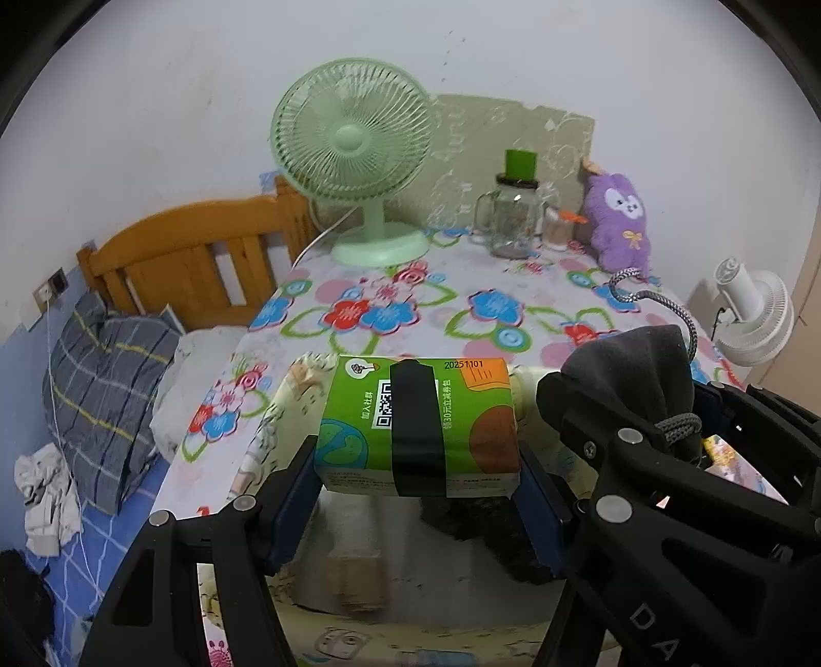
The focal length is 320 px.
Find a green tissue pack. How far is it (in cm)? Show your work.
Pixel: (418, 426)
Edges: (320, 425), (515, 428)
Apparent size = √((515 - 320)² + (428 - 425)²) = 195 px
Actual size ≈ 7.0 cm
Distance = focal length · actual size / apparent size = 320 · 7.0 / 195 = 11.5 cm
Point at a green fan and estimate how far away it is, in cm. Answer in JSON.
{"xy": [354, 149], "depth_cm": 31.9}
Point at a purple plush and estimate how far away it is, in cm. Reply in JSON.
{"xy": [621, 220], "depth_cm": 44.6}
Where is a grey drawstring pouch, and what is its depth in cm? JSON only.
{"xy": [631, 369], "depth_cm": 8.3}
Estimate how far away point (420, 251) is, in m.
0.51
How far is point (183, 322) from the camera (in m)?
0.76
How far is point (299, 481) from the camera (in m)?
0.09
